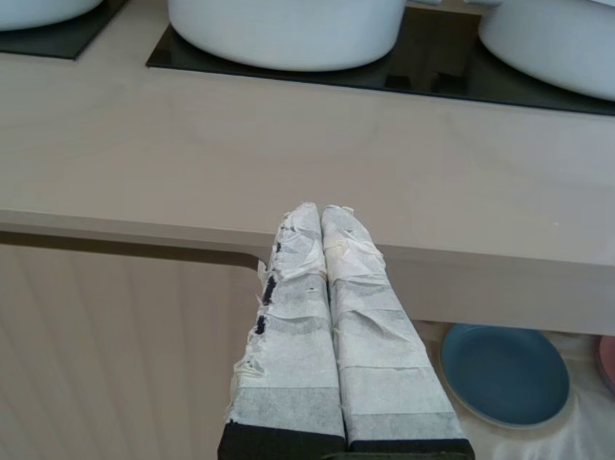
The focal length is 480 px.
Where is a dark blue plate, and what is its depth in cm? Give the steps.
Location: (504, 366)
Edges: (444, 372), (569, 382)
Size in pixels = √((569 - 444)² + (382 - 372)²) = 125 px
Physical size ≈ 18.9 cm
Depth = focal length × physical size / size in pixels = 480 × 18.9 / 125 = 72.6 cm
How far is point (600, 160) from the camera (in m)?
0.50
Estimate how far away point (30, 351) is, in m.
0.47
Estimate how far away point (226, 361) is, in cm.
46.7
